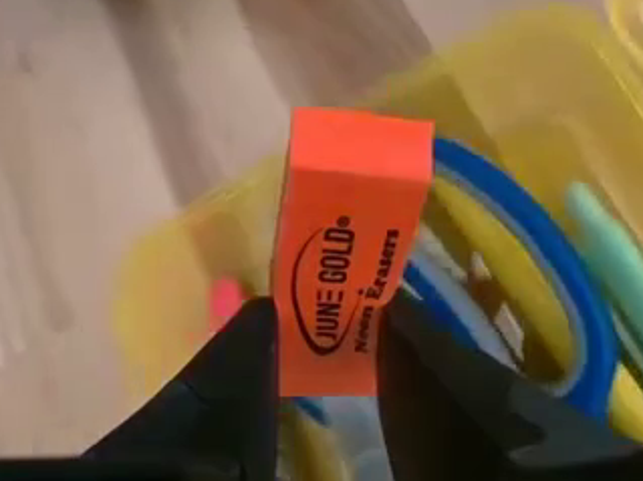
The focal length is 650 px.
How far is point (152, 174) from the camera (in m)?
0.202
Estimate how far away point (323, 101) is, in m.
0.182
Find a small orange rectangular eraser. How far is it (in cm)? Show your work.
Location: (359, 164)
Opposite edges: (275, 247), (404, 264)
Apparent size = sqrt((404 - 275)^2 + (264 - 247)^2) = 130 px
Physical size: about 1.8 cm
Distance from the camera = focal length * physical size / apparent size = 650 * 1.8 / 130 = 9.0 cm
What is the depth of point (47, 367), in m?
0.203
